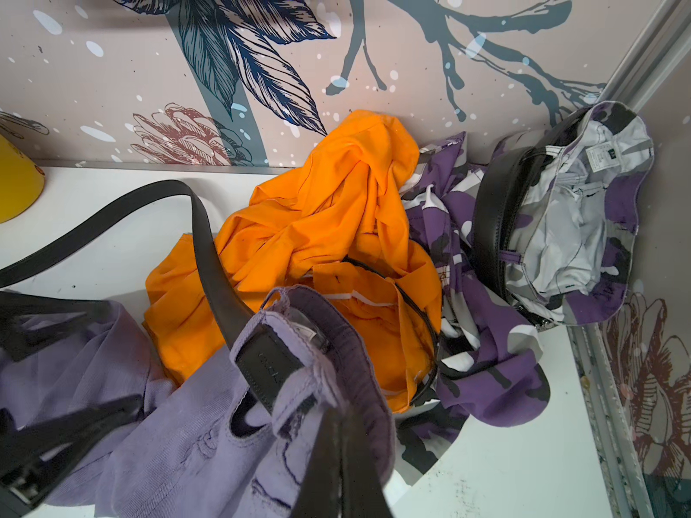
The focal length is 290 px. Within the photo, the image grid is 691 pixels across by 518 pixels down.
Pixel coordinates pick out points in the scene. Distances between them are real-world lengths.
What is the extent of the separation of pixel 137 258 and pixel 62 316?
0.277 metres

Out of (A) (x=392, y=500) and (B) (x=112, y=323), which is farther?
(B) (x=112, y=323)

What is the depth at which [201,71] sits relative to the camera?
482 millimetres

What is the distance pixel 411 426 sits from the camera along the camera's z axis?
0.345 metres

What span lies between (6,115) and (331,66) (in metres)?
0.705

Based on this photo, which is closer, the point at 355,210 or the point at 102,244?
the point at 355,210

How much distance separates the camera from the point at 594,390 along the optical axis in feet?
1.295

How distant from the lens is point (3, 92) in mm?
551

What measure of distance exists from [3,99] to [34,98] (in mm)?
78

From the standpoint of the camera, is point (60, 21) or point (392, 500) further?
point (60, 21)

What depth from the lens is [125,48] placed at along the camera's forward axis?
46.4 centimetres

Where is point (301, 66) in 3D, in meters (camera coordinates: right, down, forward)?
(-0.071, -0.288, 0.460)

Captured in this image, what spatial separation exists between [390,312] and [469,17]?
382mm

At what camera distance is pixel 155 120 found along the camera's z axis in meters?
0.568

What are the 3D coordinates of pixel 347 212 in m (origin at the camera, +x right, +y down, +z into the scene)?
(0.003, -0.064, 0.427)

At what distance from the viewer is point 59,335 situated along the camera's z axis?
0.265m

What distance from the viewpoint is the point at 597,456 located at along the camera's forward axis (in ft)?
1.125

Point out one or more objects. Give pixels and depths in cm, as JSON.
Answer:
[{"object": "purple camouflage trousers", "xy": [492, 359], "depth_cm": 29.9}]
